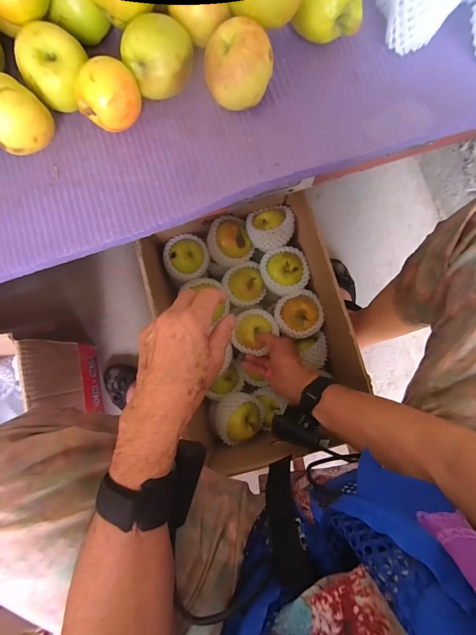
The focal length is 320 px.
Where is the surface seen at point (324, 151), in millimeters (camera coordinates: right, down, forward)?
(82, -156, 303)

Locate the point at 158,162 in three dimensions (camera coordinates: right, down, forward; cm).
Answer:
(-7.8, -15.3, 31.7)

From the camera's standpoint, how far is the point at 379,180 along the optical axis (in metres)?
0.740

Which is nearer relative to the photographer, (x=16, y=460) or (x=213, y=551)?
(x=16, y=460)

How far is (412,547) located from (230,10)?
1.403ft

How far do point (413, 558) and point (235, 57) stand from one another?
1.203 ft

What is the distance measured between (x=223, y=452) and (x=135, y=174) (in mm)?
431

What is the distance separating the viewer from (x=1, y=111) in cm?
26.7

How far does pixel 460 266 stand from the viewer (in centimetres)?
34.4

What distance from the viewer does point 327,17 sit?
0.959 ft

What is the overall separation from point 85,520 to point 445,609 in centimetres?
26.0

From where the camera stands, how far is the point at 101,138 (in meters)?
0.322

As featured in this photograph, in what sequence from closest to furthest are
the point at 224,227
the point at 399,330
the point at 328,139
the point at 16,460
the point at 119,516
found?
the point at 119,516 < the point at 16,460 < the point at 328,139 < the point at 399,330 < the point at 224,227

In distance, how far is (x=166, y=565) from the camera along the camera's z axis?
248 mm

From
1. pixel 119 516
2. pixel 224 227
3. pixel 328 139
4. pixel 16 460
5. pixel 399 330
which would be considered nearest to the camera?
pixel 119 516

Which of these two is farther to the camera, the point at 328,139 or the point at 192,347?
the point at 328,139

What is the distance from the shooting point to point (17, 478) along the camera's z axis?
0.853ft

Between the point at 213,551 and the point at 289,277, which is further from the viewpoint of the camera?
the point at 289,277

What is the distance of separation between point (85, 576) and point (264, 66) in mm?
432

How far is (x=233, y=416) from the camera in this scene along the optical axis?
1.746 feet

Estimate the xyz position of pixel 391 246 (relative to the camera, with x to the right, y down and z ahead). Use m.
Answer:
(0.344, -0.159, 0.720)

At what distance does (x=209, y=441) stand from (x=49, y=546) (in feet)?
1.088

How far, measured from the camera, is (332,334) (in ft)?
1.798
